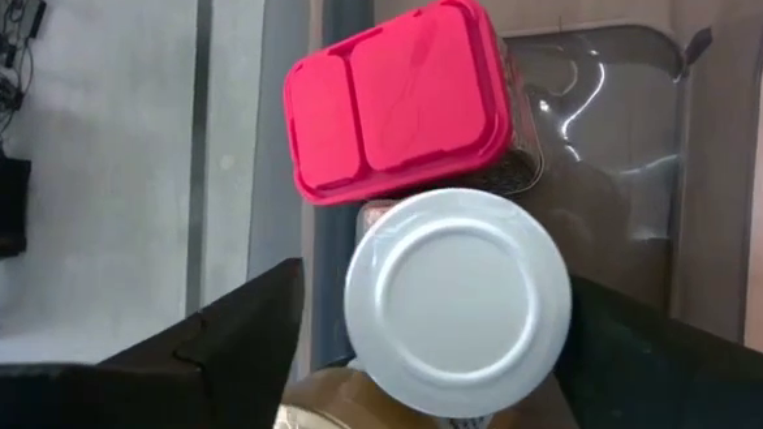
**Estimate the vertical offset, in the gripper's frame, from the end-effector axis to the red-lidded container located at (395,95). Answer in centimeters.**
The gripper should go 4 cm up.

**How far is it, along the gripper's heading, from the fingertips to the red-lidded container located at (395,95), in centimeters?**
2 cm.

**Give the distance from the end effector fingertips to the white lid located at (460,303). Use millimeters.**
My estimate: 30 mm.

